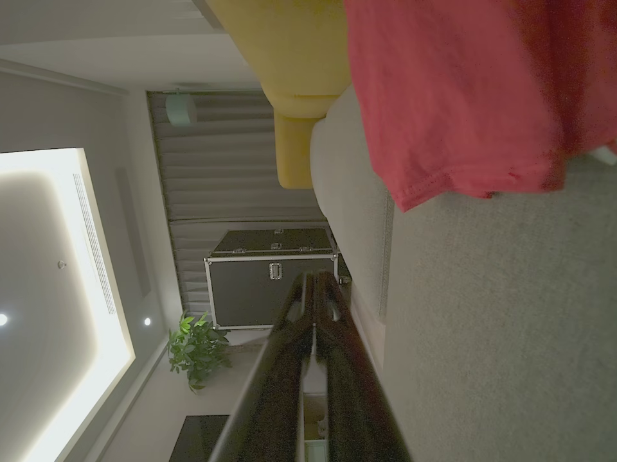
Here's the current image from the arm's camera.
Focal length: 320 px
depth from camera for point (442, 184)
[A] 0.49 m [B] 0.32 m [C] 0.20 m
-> C
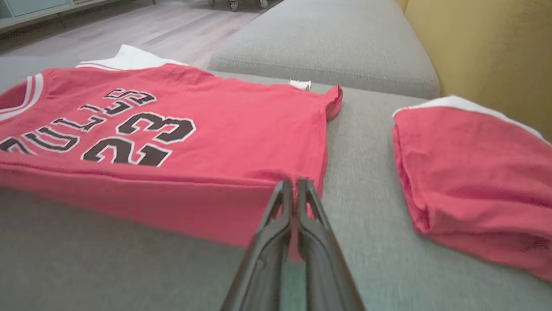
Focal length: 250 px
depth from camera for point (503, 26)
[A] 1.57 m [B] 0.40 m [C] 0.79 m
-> B
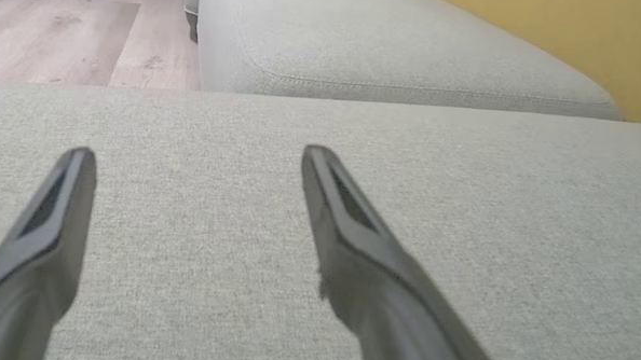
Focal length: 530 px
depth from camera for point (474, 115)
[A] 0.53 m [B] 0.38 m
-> A
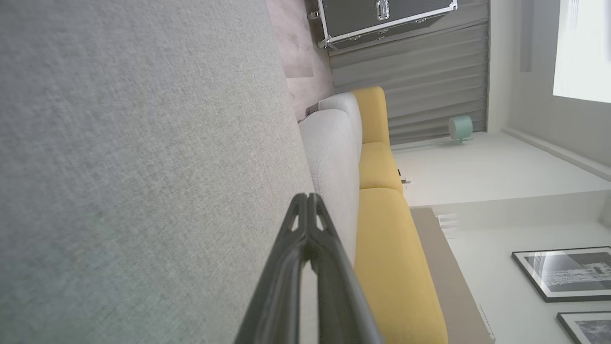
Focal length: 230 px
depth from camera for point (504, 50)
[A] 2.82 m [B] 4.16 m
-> A
